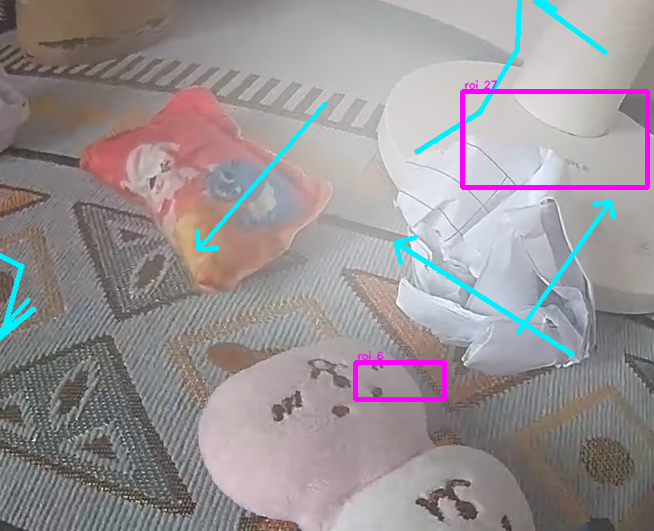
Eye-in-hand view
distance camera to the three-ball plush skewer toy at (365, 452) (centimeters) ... 10.9
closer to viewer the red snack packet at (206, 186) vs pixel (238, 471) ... pixel (238, 471)
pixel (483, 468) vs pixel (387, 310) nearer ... pixel (483, 468)
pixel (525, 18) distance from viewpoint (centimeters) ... 27.7
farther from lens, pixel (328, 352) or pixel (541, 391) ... pixel (541, 391)
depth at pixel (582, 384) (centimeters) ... 15.9
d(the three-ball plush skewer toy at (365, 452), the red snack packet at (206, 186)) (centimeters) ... 9.2
